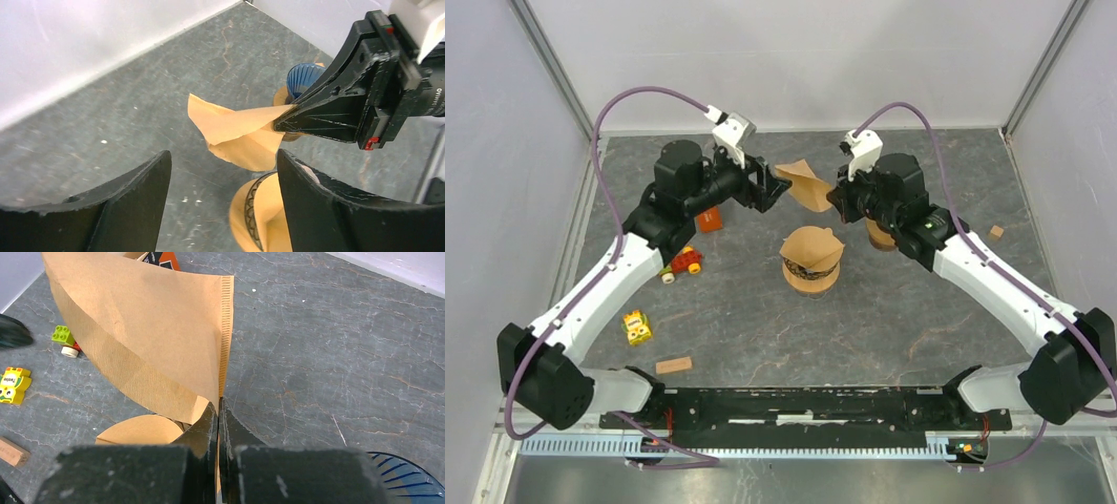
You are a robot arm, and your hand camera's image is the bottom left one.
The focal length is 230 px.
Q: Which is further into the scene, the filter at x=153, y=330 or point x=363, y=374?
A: point x=363, y=374
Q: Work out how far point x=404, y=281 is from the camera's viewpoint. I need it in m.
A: 0.417
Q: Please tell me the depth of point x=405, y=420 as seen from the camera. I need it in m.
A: 0.350
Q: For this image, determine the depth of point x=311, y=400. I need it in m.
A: 0.376
